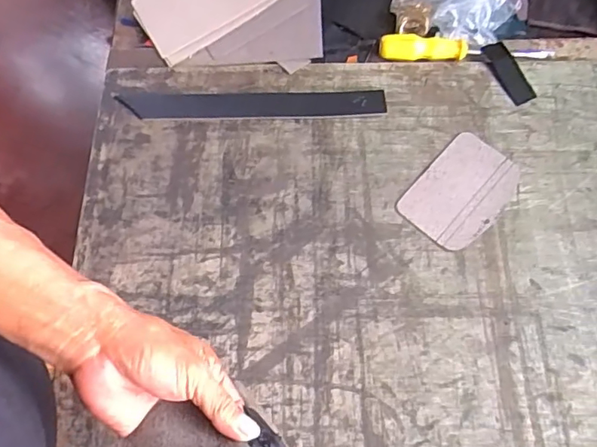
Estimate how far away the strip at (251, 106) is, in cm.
56.7
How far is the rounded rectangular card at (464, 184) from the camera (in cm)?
52.5
